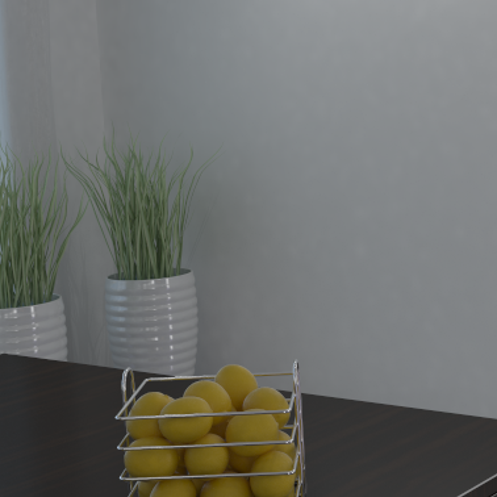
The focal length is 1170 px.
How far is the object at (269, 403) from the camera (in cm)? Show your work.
Edge pixels: (246, 396), (288, 418)
Actual size ~ 5.7 cm
Size in pixels = sqrt((288 - 246)**2 + (418 - 396)**2) = 47 px
Distance from the camera = focal length * actual size / size in pixels = 1170 * 5.7 / 47 = 141.9 cm
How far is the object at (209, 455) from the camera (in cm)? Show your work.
Edge pixels: (184, 455), (229, 454)
Actual size ~ 5.1 cm
Size in pixels = sqrt((229 - 184)**2 + (455 - 454)**2) = 45 px
Distance from the camera = focal length * actual size / size in pixels = 1170 * 5.1 / 45 = 132.6 cm
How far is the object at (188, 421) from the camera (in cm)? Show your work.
Edge pixels: (158, 421), (212, 421)
Actual size ~ 6.1 cm
Size in pixels = 212 - 158 = 54 px
Distance from the camera = focal length * actual size / size in pixels = 1170 * 6.1 / 54 = 132.2 cm
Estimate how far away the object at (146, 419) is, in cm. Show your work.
Edge pixels: (151, 391), (136, 440)
Actual size ~ 5.9 cm
Size in pixels = sqrt((151 - 136)**2 + (440 - 391)**2) = 51 px
Distance from the camera = focal length * actual size / size in pixels = 1170 * 5.9 / 51 = 135.4 cm
